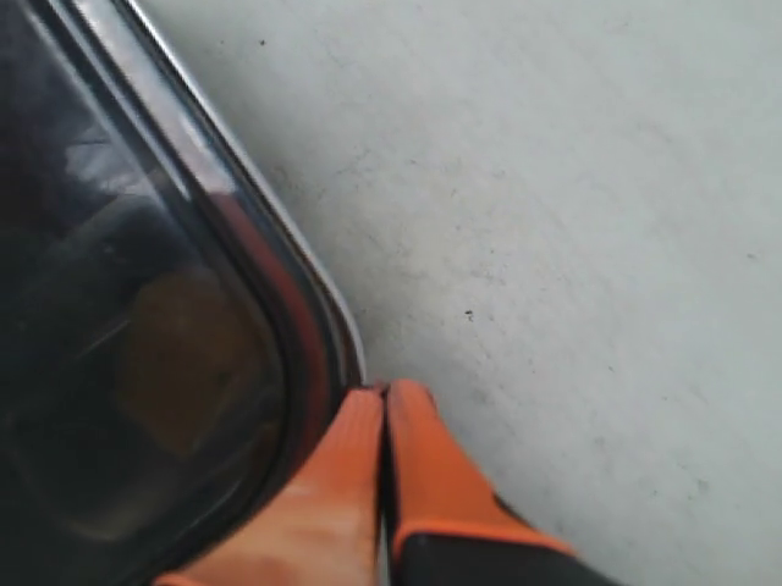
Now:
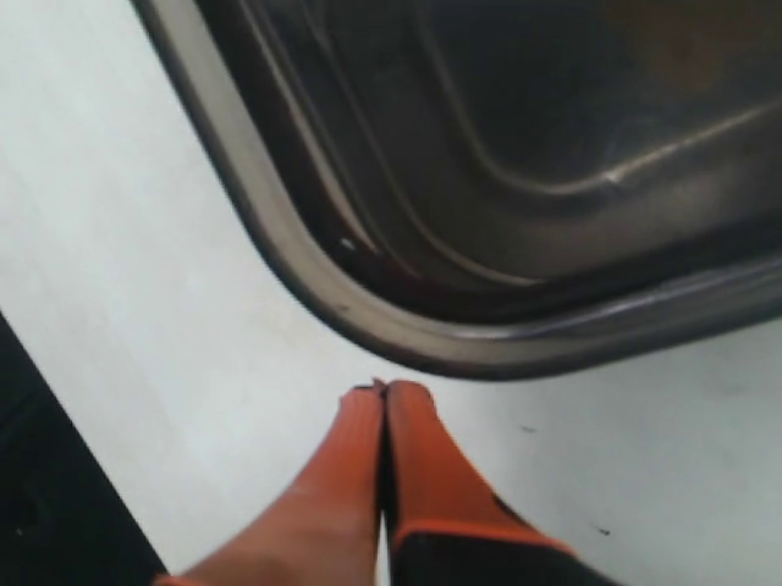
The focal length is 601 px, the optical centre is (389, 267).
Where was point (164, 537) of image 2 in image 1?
out of view
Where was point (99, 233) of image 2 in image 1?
out of view
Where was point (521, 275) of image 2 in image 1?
out of view
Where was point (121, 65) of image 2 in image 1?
out of view
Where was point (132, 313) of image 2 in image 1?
out of view
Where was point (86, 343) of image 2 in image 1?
out of view
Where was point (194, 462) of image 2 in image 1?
out of view
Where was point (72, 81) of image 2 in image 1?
out of view
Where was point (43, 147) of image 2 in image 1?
out of view
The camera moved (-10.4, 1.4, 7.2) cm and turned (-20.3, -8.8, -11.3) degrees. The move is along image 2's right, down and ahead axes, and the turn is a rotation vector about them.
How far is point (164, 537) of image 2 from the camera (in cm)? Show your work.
In image 1: out of view, so can't triangulate
Estimated depth: about 24.1 cm
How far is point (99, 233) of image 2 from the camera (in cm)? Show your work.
In image 1: out of view, so can't triangulate
Estimated depth: about 20.8 cm
